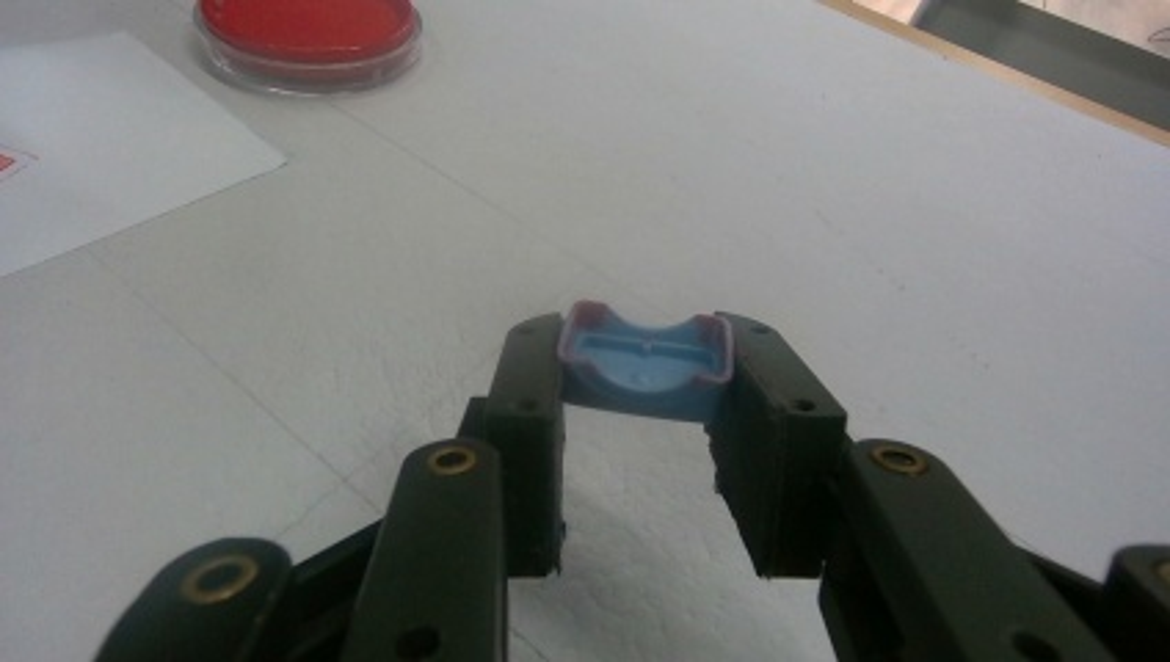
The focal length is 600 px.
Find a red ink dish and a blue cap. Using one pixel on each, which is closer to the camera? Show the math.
Red ink dish: at (304, 31), depth ≈ 21.5 cm
Blue cap: at (649, 362), depth ≈ 8.1 cm
Compare the depths: 8.1 < 21.5
Closer: blue cap
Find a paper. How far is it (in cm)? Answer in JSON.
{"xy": [97, 142], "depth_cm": 18.0}
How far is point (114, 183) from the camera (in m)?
0.17
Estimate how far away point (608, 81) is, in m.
0.26
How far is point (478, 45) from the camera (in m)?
0.26
